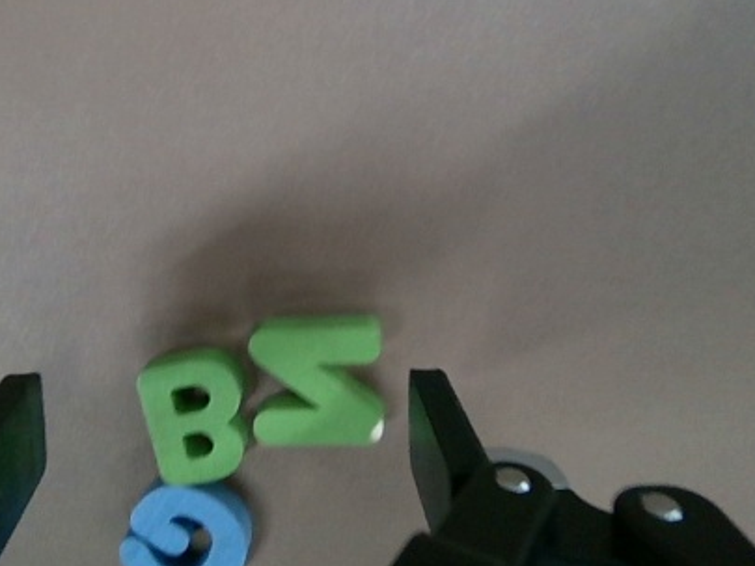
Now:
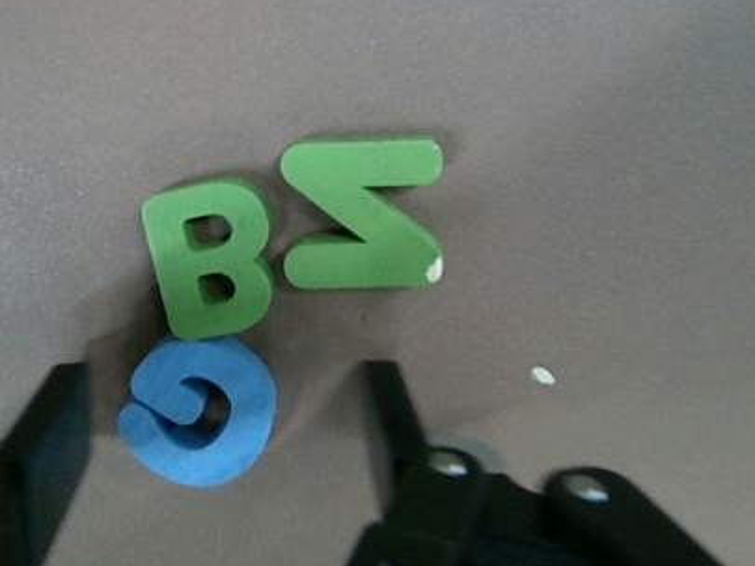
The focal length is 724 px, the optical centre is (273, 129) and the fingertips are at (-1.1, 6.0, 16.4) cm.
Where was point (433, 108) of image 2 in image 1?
[377, 291]
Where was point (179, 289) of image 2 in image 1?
[168, 445]
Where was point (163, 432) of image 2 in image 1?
[156, 561]
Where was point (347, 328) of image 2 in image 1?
[308, 475]
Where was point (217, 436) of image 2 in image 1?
[200, 565]
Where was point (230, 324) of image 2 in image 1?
[210, 474]
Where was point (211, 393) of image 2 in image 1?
[195, 531]
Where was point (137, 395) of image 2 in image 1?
[135, 529]
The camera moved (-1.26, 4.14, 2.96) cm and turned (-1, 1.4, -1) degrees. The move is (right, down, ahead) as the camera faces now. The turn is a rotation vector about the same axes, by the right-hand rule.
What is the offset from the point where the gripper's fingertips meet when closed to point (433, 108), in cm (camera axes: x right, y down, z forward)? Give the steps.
Same point in image 1: (377, 291)
Lens distortion: small
Without the rotation = (377, 291) rotated by (1, -1.4, 1) degrees = (356, 279)
Parallax in y = 279 - 108 = 171 px
Pixels from centre = 279 - 129 = 150 px
Depth = (focal length * move down - pixels from centre * move ahead) / parallax = (724 * 4.14 - 150 * 2.96) / 171 = (2997.36 - 444) / 171 = 2553.36 / 171 = 14.9 cm
Right of the camera = (x - centre x) * depth / focal length = (433 - 273) * 14.9 / 724 = 3.3 cm
Down from the camera = (y - centre y) * depth / focal length = (108 - 129) * 14.9 / 724 = -0.4 cm
From the fingertips = (right, down, depth) - fingertips = (3.3, -0.4, 14.9) - (-1.1, 6.0, 16.4) = (4.4, -6.4, -1.5) cm
Is that point where the fingertips would close? no
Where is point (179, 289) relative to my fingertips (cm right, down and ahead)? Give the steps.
Same point in image 1: (168, 445)
Lens distortion: small
Without the rotation = (168, 445) rotated by (1, -1.4, 1) degrees = (145, 429)
Parallax in y = 429 - 289 = 140 px
Pixels from centre = 429 - 129 = 300 px
Depth = (focal length * move down - pixels from centre * move ahead) / parallax = (724 * 4.14 - 300 * 2.96) / 140 = (2997.36 - 888) / 140 = 2109.36 / 140 = 15.1 cm
Right of the camera = (x - centre x) * depth / focal length = (179 - 273) * 15.1 / 724 = -2.0 cm
Down from the camera = (y - centre y) * depth / focal length = (289 - 129) * 15.1 / 724 = 3.3 cm
From the fingertips = (right, down, depth) - fingertips = (-2.0, 3.3, 15.1) - (-1.1, 6.0, 16.4) = (-0.9, -2.7, -1.3) cm
Is that point where the fingertips would close? no
